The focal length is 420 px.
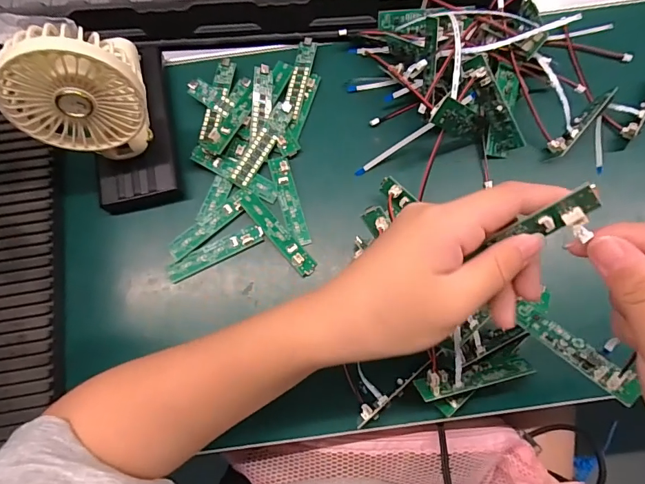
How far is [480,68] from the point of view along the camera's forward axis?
0.330m

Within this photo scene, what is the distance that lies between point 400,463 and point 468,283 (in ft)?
0.801

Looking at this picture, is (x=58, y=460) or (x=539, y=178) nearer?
(x=58, y=460)

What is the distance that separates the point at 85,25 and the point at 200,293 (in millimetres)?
275

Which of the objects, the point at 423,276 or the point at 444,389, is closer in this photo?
the point at 423,276

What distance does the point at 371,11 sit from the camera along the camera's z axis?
0.386m

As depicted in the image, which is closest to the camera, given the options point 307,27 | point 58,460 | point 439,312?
point 439,312

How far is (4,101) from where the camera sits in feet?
0.914

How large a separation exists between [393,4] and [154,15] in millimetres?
217

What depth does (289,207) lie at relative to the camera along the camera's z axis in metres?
0.364

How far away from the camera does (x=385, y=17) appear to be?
375 millimetres

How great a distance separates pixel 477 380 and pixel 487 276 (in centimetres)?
13.6

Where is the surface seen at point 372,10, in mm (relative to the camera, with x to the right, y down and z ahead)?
(46, -211, 385)

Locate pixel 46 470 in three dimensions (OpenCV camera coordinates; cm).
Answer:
(-14.5, 12.0, 22.2)

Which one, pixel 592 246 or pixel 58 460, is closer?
pixel 592 246

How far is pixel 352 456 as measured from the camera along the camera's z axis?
35.9cm

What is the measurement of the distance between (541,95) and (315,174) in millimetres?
214

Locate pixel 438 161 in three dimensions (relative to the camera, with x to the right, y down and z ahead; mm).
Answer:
(106, -73, 383)

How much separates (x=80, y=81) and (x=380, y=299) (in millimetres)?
243

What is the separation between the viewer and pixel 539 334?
277mm

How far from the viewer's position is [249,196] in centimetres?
36.2

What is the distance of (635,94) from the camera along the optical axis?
0.384 m

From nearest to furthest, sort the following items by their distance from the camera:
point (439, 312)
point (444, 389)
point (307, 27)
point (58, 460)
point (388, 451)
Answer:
1. point (439, 312)
2. point (58, 460)
3. point (444, 389)
4. point (388, 451)
5. point (307, 27)
